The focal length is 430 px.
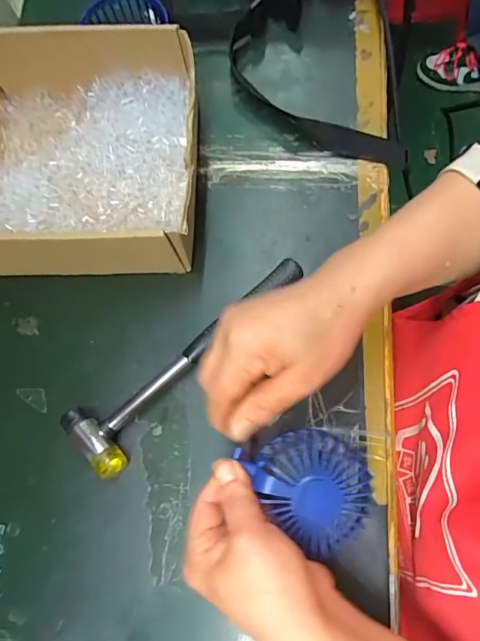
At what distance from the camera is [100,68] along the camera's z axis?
0.445 metres

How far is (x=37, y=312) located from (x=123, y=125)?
0.189m

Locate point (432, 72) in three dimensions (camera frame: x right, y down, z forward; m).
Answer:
(0.550, -0.686, 1.258)

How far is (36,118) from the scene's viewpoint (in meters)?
0.462

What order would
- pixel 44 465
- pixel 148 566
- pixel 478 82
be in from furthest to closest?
pixel 478 82 → pixel 44 465 → pixel 148 566

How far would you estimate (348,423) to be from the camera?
339mm

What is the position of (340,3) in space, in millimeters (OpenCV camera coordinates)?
(111, -331, 493)

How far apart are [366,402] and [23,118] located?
1.384ft

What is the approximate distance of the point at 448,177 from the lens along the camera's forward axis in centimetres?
30.9

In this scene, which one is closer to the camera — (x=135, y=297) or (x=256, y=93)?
(x=135, y=297)

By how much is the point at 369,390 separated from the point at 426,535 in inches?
4.84

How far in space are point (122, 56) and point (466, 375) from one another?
0.407 meters

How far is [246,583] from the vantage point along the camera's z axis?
22.3 cm

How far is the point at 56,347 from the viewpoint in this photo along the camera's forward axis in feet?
1.293

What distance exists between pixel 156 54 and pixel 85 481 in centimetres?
38.2

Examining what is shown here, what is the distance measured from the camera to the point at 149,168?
424 mm

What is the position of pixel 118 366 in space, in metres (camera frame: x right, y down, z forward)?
(-0.104, 0.043, 0.382)

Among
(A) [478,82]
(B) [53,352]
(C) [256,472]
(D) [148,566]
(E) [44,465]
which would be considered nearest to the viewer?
(C) [256,472]

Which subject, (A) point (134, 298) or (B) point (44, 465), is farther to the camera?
(A) point (134, 298)

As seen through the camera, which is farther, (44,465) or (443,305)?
(443,305)

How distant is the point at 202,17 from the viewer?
479mm

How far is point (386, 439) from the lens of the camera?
1.086 feet

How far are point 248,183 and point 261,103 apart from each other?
3.36 inches
